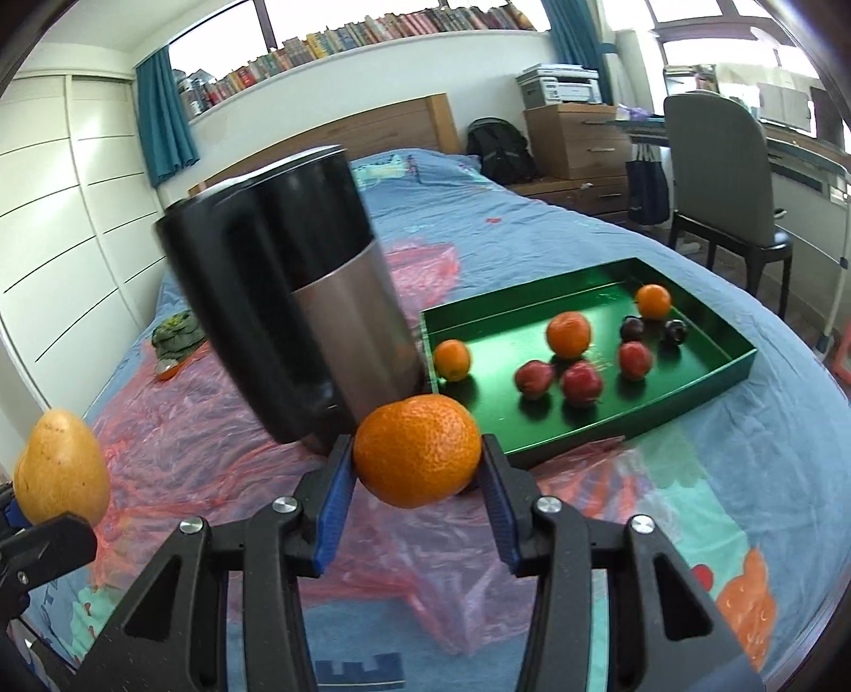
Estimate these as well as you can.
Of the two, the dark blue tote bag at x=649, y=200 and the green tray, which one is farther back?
dark blue tote bag
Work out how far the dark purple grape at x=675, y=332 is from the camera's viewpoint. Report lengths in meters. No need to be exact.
0.24
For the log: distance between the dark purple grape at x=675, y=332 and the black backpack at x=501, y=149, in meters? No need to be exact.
1.60
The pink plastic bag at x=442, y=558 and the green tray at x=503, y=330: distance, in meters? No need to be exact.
0.25
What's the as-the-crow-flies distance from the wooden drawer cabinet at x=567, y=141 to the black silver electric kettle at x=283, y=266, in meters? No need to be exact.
1.72
